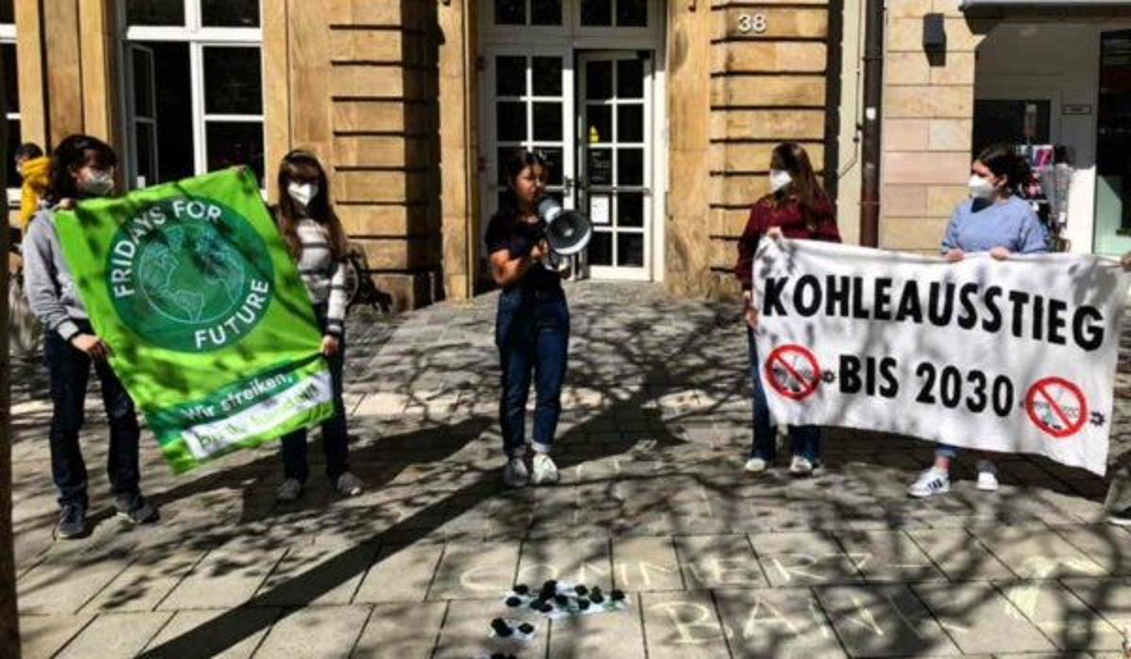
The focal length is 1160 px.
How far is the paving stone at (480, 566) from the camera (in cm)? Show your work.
Opposite edges: (435, 571), (516, 568)
Real size ≈ 33.5 cm
Size in pixels = sqrt((516 - 435)^2 + (571 - 568)^2) = 81 px
Depth = focal length * real size / size in pixels = 1160 * 33.5 / 81 = 479.8 cm
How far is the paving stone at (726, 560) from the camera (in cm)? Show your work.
Opposite edges: (682, 562), (758, 560)
Real size ≈ 32.1 cm
Size in pixels = sqrt((758 - 682)^2 + (562 - 560)^2) = 76 px
Depth = focal length * real size / size in pixels = 1160 * 32.1 / 76 = 489.9 cm
